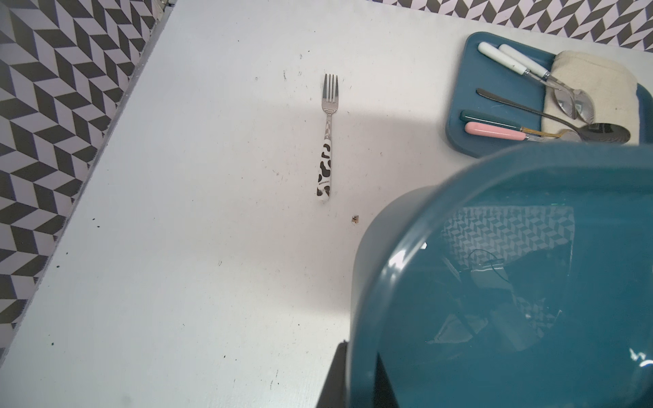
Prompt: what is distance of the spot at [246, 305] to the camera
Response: Maybe 26.7 cm.

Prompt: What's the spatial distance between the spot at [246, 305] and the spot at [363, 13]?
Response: Best guess: 50.3 cm.

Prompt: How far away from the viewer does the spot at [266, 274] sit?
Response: Maybe 27.7 cm.

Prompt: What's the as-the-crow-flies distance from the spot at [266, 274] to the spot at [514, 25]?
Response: It's about 60.5 cm.

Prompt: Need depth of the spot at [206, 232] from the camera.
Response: That's 28.9 cm.

